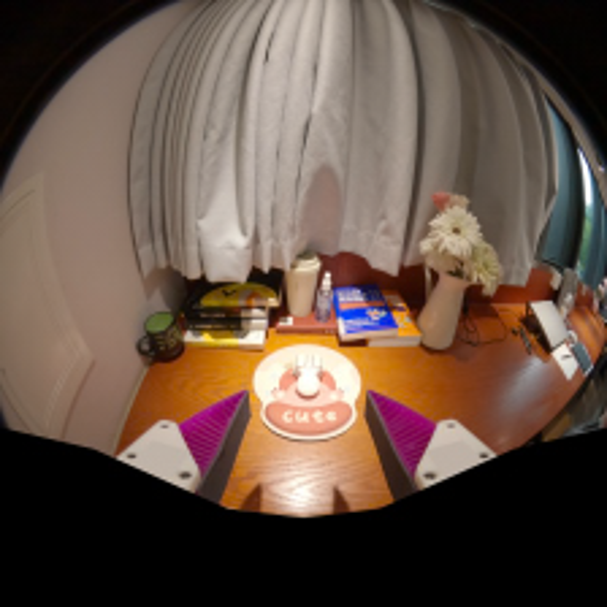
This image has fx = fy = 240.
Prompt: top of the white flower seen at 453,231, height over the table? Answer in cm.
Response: 35.8 centimeters

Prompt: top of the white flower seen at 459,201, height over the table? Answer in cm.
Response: 39.4 centimeters

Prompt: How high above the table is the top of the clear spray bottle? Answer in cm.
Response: 14.1 centimeters

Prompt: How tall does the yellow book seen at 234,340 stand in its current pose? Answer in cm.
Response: 3.0 centimeters

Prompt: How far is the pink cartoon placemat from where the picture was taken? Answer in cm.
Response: 44.8 centimeters

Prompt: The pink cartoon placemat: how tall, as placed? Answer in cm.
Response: 3.2 centimeters

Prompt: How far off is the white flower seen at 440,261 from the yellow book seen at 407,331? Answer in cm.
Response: 21.1 centimeters

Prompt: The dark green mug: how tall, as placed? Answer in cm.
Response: 10.0 centimeters

